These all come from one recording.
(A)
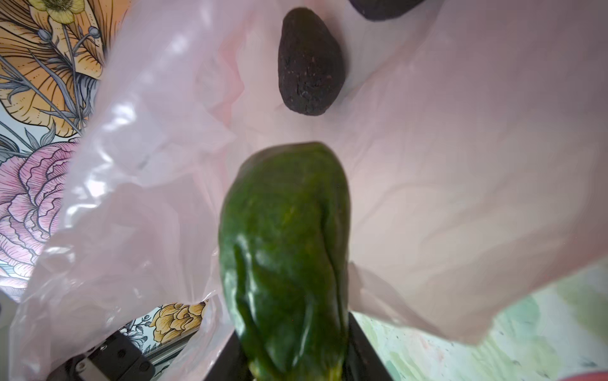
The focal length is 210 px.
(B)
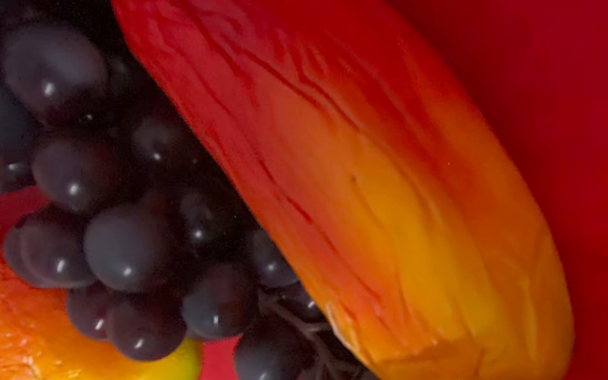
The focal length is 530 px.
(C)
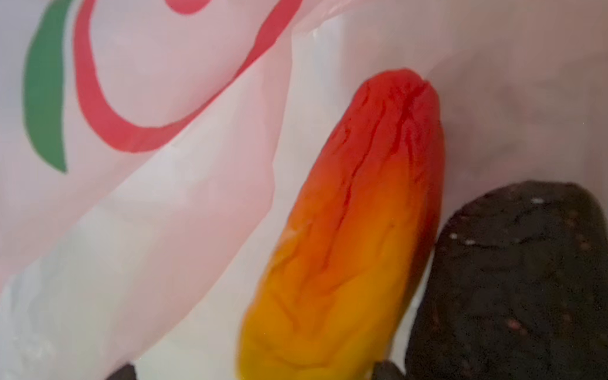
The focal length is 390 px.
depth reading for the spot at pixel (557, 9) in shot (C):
15 cm
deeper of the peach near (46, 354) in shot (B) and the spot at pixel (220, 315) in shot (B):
The peach near (46, 354) in shot (B)
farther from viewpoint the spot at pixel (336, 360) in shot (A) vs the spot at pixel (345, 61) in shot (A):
The spot at pixel (345, 61) in shot (A)
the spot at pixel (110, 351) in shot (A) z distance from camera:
18 cm
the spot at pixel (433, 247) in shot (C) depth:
12 cm
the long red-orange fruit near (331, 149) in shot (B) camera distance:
10 cm
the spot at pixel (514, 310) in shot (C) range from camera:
10 cm
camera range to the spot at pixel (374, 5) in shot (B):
11 cm
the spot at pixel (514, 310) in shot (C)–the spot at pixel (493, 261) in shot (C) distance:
1 cm
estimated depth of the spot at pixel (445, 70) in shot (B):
11 cm
